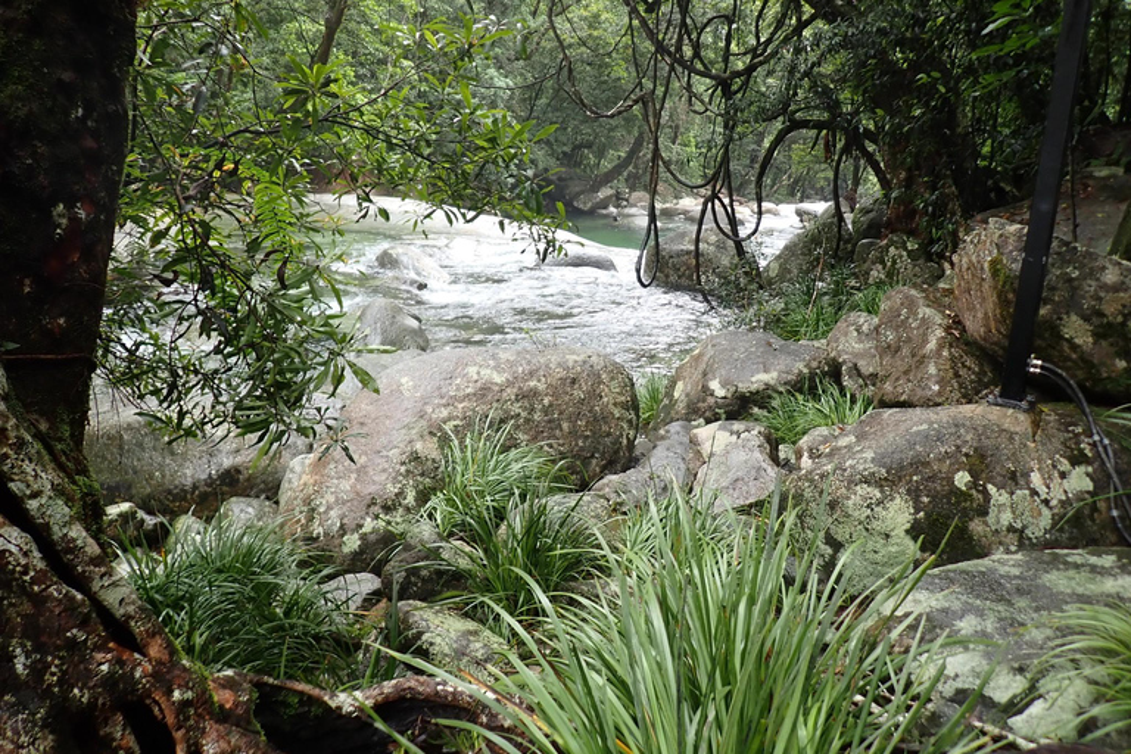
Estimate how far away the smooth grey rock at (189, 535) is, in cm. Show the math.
Endpoints: (170, 533), (205, 533)
Real size: about 12.7 cm
Size in the image = 205 - 170 = 35 px
Focal length: about 700 px
Depth = focal length * real size / size in the image = 700 * 12.7 / 35 = 254.0 cm
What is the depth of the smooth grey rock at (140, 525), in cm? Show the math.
Endpoints: (104, 512), (165, 537)
Real size: about 36.1 cm
Size in the image = sqrt((165 - 104)^2 + (537 - 512)^2) = 66 px
Depth = focal length * real size / size in the image = 700 * 36.1 / 66 = 382.9 cm
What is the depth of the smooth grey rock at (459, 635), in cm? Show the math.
Endpoints: (396, 611), (505, 663)
Real size: about 38.5 cm
Size in the image = sqrt((505 - 396)^2 + (663 - 611)^2) = 121 px
Depth = focal length * real size / size in the image = 700 * 38.5 / 121 = 222.7 cm
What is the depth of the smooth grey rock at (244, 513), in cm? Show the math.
Endpoints: (218, 513), (277, 513)
Real size: about 37.8 cm
Size in the image = 277 - 218 = 59 px
Depth = focal length * real size / size in the image = 700 * 37.8 / 59 = 448.5 cm
